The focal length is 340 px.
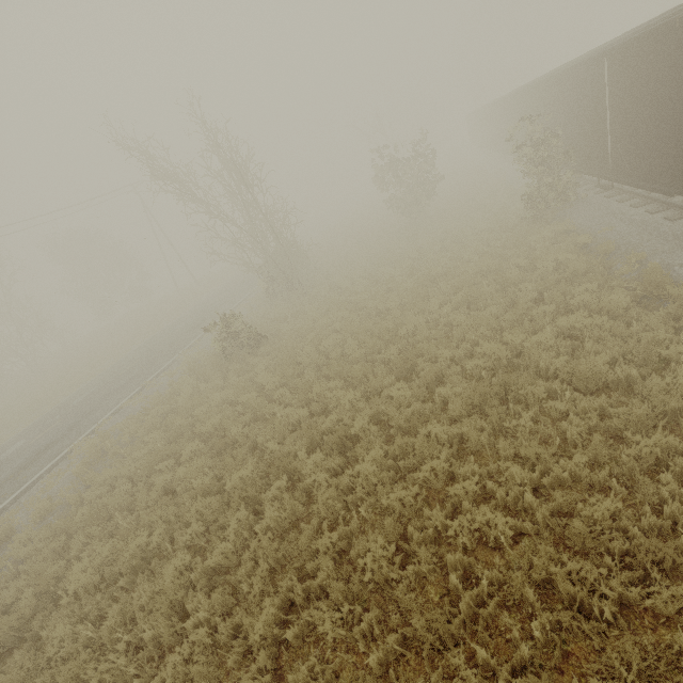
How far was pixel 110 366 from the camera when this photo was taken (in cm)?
2248

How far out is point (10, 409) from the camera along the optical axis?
22281 millimetres

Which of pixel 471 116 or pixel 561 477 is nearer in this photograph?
pixel 561 477

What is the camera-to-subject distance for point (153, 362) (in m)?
19.1

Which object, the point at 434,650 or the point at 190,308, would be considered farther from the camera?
the point at 190,308

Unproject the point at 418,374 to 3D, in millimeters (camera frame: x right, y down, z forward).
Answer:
(2067, 870, 9125)

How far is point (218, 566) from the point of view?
6250 millimetres

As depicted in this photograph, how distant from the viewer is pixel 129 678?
507 centimetres

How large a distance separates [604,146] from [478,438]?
37.8ft

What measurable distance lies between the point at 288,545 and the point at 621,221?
13894mm

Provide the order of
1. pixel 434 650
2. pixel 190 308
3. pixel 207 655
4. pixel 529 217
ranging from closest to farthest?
pixel 434 650 < pixel 207 655 < pixel 529 217 < pixel 190 308

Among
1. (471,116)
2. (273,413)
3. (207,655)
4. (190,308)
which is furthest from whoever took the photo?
(471,116)

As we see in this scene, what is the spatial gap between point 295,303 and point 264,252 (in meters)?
4.62

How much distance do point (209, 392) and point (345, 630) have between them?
9.78 metres

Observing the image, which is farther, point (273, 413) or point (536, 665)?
point (273, 413)

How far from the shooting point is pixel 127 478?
10.1 m

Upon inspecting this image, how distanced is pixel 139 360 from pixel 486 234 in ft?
66.7

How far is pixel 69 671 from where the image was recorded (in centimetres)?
520

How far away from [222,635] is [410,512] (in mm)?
3340

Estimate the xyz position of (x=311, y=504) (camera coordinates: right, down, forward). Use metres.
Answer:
(-0.62, 3.30, 6.93)

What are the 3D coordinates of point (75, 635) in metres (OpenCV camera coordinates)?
(-4.73, 5.22, 6.06)

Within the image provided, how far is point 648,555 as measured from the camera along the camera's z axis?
12.8 feet
